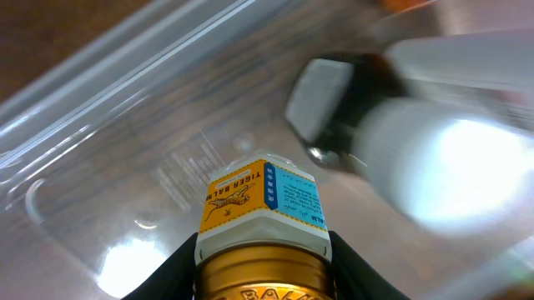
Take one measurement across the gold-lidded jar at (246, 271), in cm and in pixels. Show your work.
Physical span ≈ 3.4 cm
Endpoints: (198, 271), (329, 271)
Apparent span = 329 − 198 = 131 px
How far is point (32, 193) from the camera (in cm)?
16.9
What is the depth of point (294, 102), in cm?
16.8
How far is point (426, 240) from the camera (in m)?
0.219
